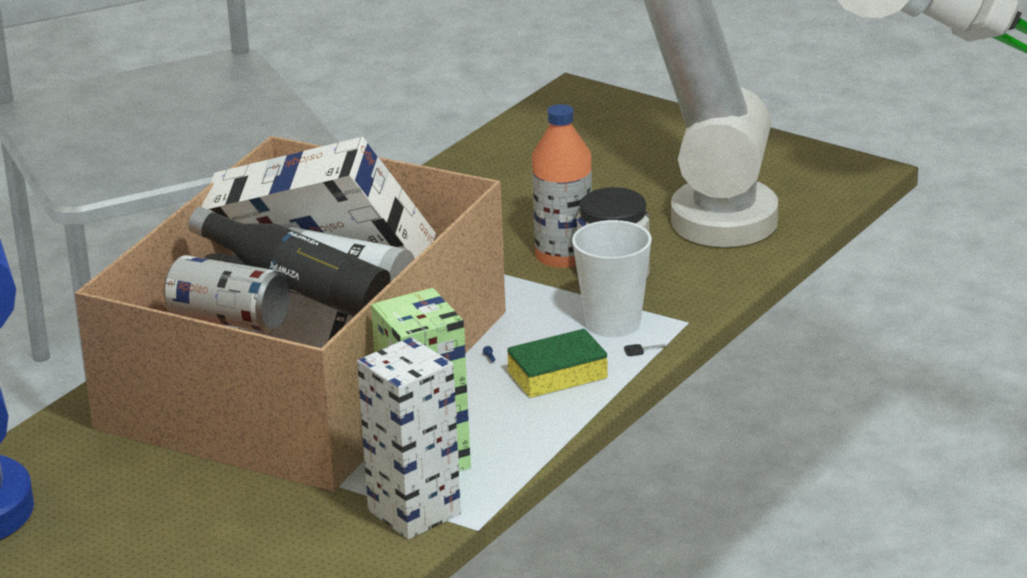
Which one is more distant from the lens: the bottle at (x=559, y=187) or the spot at (x=320, y=136)? Return JSON.
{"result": "spot at (x=320, y=136)"}
What distance is the can at (x=227, y=293) from the camera at? Measure in meters. Return JSON.
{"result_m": 2.74}
Does the camera see the spot at (x=905, y=128) at a greater distance than the cup at (x=612, y=275)? Return JSON.
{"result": true}
Please compute the straight-line distance between the bottle at (x=559, y=187) and the cup at (x=612, y=275). Measure in meters. Return JSON.
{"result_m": 0.19}
The sponge at (x=557, y=362) from the spot at (x=601, y=417), distance? Measure in meters. Return JSON.
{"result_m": 0.08}
How far does the camera sit from the spot at (x=185, y=451)? Measure in meters. Return JSON.
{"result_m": 2.76}
Can you tell how far the spot at (x=19, y=518) is from the camera? Measure in meters. Return JSON.
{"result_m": 2.64}
